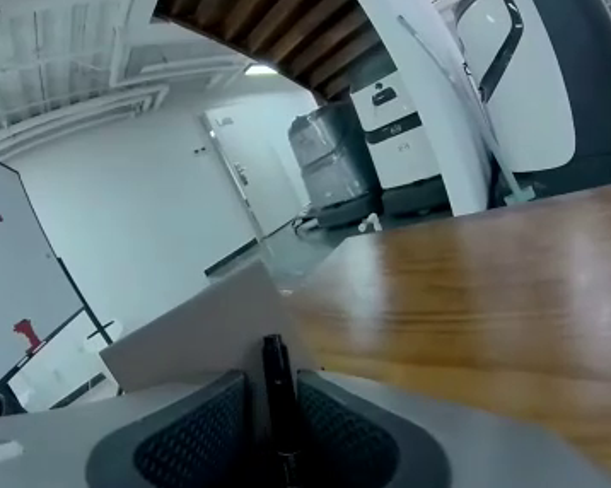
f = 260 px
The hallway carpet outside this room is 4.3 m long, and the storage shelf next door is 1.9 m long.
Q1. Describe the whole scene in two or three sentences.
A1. A tilted view from a gripper shows a slim black object between its two dark jaws, next to a shiny brown wooden surface. Behind it is a room with pale walls, a door, a whiteboard with something red on it, and large grey and white objects near the wall. Pipes run along the pale ceiling, and part of a brown slatted structure is visible overhead.

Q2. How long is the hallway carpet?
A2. The hallway carpet is 4.3 m long.

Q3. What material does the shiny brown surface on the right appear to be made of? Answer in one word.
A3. Wood

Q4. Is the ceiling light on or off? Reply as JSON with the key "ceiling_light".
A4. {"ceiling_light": "on"}

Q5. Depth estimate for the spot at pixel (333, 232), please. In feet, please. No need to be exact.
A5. 8 ft

